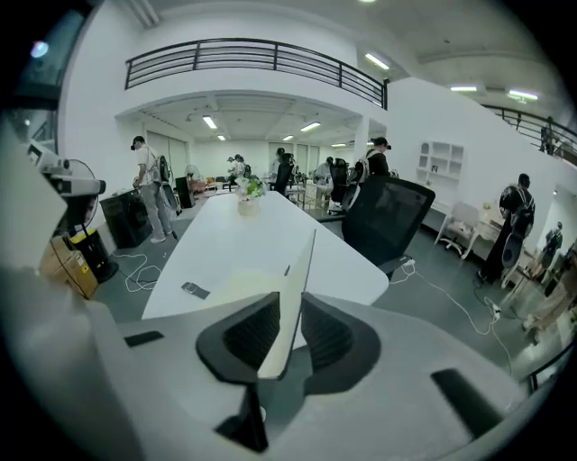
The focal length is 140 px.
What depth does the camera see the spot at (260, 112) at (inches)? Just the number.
125.9
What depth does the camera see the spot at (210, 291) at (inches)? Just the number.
10.4
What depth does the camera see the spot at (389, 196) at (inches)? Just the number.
26.7
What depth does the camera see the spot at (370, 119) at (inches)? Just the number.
100.3
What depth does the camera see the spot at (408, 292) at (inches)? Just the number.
41.6
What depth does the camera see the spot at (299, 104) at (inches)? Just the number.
110.1
